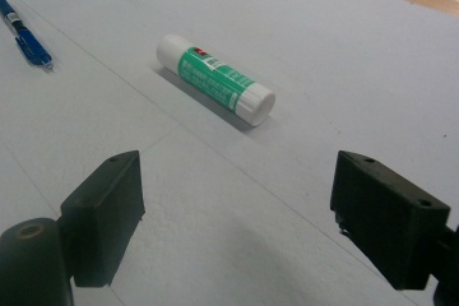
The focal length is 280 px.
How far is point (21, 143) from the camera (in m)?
0.180
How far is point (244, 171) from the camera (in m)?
0.170
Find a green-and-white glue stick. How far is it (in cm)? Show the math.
Pixel: (216, 79)
Opposite edges: (204, 93), (224, 62)
Size in the image = sqrt((224 - 204)^2 + (93 - 62)^2) = 37 px
Actual size ≈ 2.5 cm
Distance = focal length * actual size / size in the image = 280 * 2.5 / 37 = 18.9 cm
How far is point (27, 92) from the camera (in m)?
0.209
